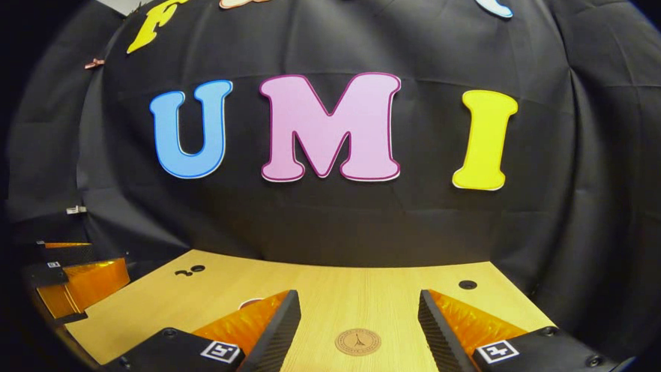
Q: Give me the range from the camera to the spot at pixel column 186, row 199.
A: Close to 705 millimetres.
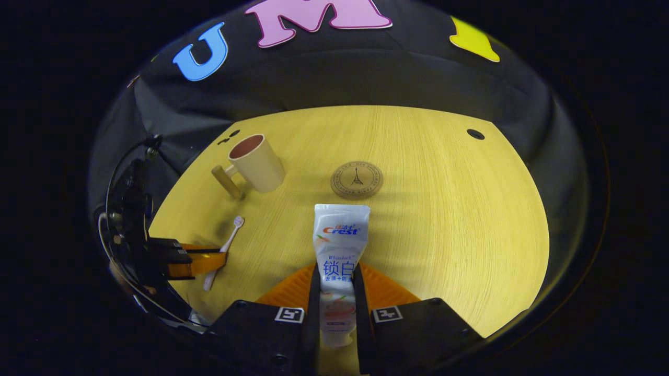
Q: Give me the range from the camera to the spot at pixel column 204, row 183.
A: Close to 406 millimetres.
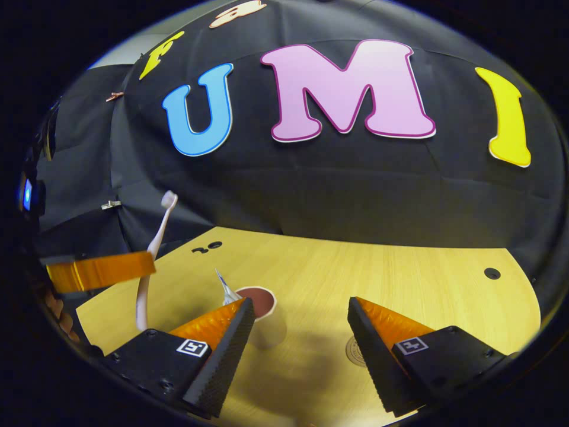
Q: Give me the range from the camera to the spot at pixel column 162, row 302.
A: Close to 378 millimetres.
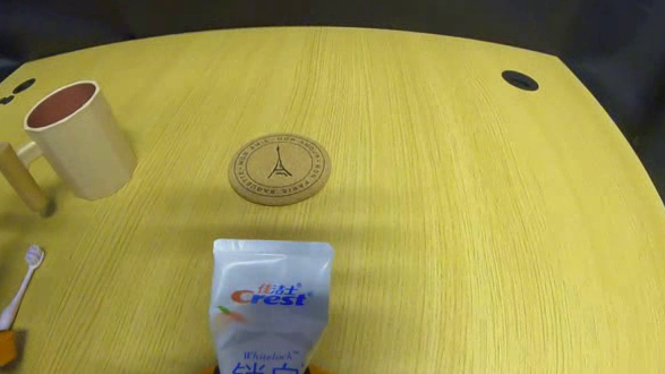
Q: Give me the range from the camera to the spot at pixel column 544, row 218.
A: Close to 299 millimetres.
